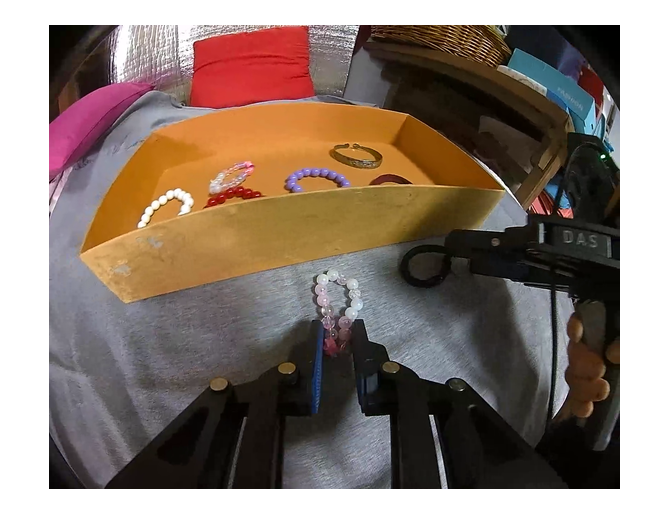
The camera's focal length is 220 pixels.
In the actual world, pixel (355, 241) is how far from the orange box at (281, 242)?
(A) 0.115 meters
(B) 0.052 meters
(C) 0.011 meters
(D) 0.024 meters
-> B
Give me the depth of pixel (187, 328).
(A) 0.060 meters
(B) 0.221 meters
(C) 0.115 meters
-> C
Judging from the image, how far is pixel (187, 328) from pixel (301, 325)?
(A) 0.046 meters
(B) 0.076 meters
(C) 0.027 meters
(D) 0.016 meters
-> B
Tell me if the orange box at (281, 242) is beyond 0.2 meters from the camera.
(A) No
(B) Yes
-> A
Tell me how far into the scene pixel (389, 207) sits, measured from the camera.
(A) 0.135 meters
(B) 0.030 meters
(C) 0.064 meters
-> A
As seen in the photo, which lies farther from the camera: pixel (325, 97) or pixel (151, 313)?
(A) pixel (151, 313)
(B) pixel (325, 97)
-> B
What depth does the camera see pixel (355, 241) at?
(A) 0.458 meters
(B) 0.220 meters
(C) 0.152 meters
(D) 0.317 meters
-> C
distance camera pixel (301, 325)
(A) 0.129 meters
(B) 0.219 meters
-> A
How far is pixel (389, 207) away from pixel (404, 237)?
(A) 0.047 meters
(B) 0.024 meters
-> A
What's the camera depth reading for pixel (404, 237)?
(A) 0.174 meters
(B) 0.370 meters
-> A
